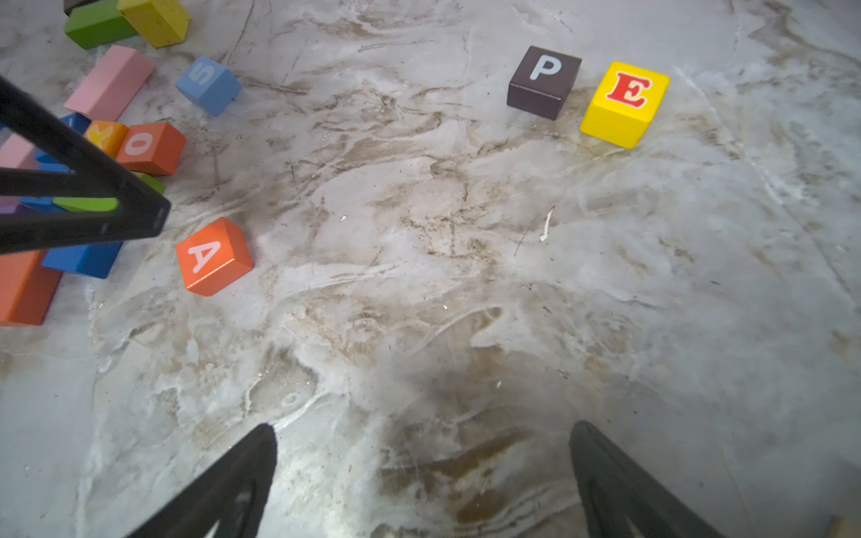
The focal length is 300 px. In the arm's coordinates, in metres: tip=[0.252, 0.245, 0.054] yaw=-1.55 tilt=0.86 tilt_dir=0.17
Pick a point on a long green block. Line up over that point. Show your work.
Long green block: at (97, 25)
Going straight down, the gripper lands at: (441, 427)
Offset right in the image ≈ -0.284 m
Offset up in the image ≈ 0.280 m
Image right, in the arm's axes = (cos(yaw), sin(yaw)) = (cos(-1.55), sin(-1.55)) = (0.021, -1.000)
Image up, in the arm's axes = (-sin(yaw), cos(yaw)) = (1.000, 0.021)
Move = offset right × image right + offset up × image up = -0.284 × (0.021, -1.000) + 0.280 × (1.000, 0.021) = (0.274, 0.290) m
Goal = tip + move = (0.252, 0.245) + (0.274, 0.290) = (0.526, 0.535) m
Distance to move = √(0.274² + 0.290²) = 0.399 m
Lined up before moving (within 0.02 m)? 0.399 ≥ 0.02, so no
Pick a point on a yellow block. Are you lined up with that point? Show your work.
Yellow block: at (632, 88)
Going straight down, the gripper lands at: (441, 427)
Offset right in the image ≈ 0.099 m
Offset up in the image ≈ 0.144 m
Image right, in the arm's axes = (cos(yaw), sin(yaw)) = (cos(-1.55), sin(-1.55)) = (0.021, -1.000)
Image up, in the arm's axes = (-sin(yaw), cos(yaw)) = (1.000, 0.021)
Move = offset right × image right + offset up × image up = 0.099 × (0.021, -1.000) + 0.144 × (1.000, 0.021) = (0.146, -0.096) m
Goal = tip + move = (0.252, 0.245) + (0.146, -0.096) = (0.398, 0.149) m
Distance to move = √(0.146² + (-0.096)²) = 0.175 m
Lined up (within 0.02 m)? 0.175 ≥ 0.02, so no
